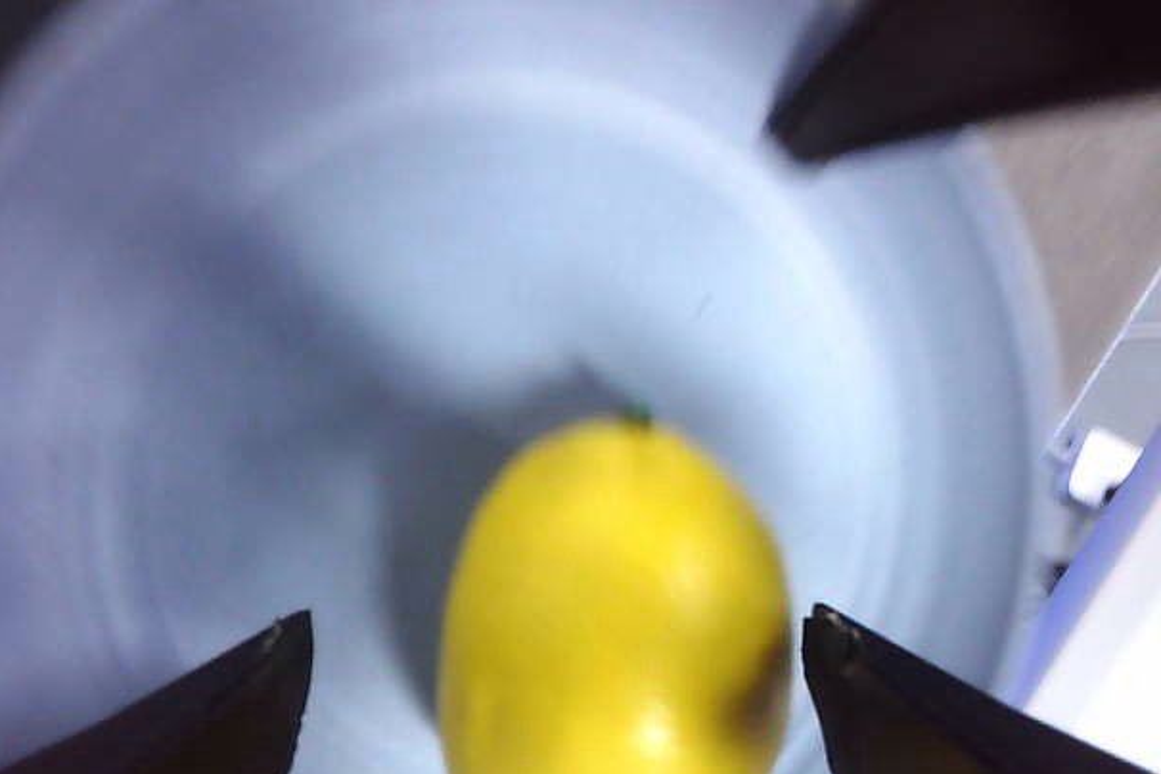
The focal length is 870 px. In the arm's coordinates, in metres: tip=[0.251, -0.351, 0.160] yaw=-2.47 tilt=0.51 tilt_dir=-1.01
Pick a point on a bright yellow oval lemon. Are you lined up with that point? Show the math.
Bright yellow oval lemon: pixel (614, 660)
Spot straight below the gripper: (557, 632)
Gap right in the image ≈ 0.010 m
Gap up in the image ≈ -0.004 m
Image right, in the arm's axes = (cos(yaw), sin(yaw)) = (cos(-2.47), sin(-2.47)) = (-0.783, -0.622)
Image up, in the arm's axes = (-sin(yaw), cos(yaw)) = (0.622, -0.783)
Move = gap right × image right + gap up × image up = 0.010 × (-0.783, -0.622) + (-0.004) × (0.622, -0.783) = (-0.010, -0.003) m
New position = tip + move = (0.251, -0.351) + (-0.010, -0.003) = (0.241, -0.354) m
Length of the move = √((-0.010)² + (-0.003)²) = 0.010 m
Lined up (within 0.02 m)? 0.010 < 0.02, so yes
